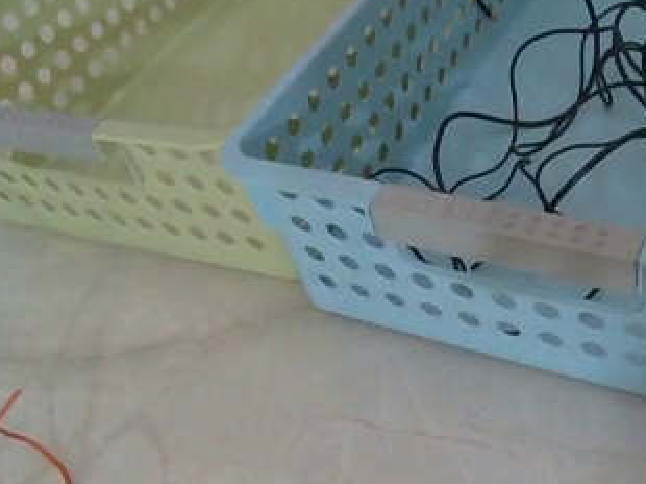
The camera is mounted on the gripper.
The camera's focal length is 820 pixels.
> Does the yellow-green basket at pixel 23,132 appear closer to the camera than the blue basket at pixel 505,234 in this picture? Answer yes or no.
no
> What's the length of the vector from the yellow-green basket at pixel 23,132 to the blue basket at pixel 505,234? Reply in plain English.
distance from the yellow-green basket at pixel 23,132 to the blue basket at pixel 505,234 is roughly 203 mm
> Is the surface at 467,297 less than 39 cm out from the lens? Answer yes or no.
yes
